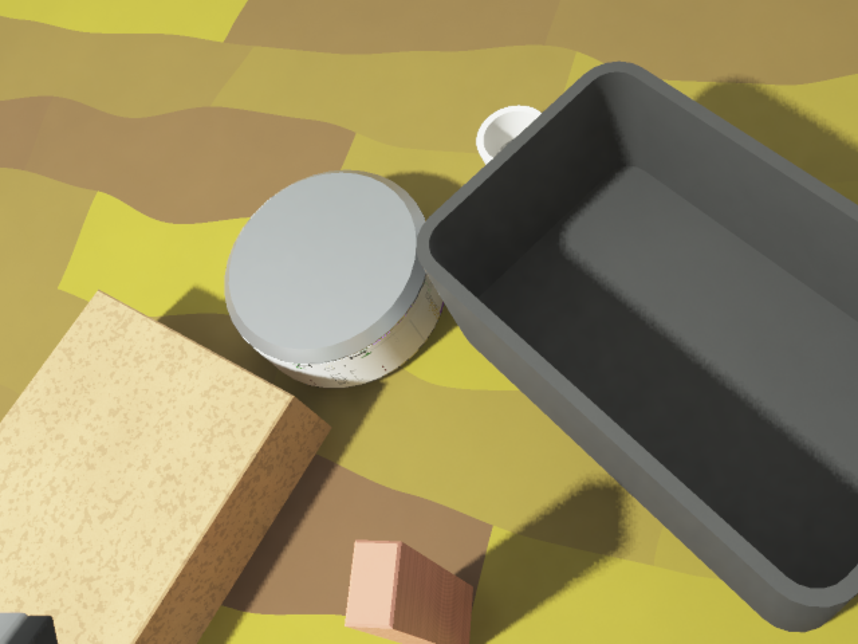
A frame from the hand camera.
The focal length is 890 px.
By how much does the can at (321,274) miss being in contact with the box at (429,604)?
8.3 cm
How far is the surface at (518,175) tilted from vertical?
0°
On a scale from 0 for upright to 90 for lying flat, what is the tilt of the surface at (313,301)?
90°
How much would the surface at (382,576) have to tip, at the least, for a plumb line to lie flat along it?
90°
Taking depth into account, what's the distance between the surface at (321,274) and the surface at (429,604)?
13.6 cm
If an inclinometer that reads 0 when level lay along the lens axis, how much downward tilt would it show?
60°
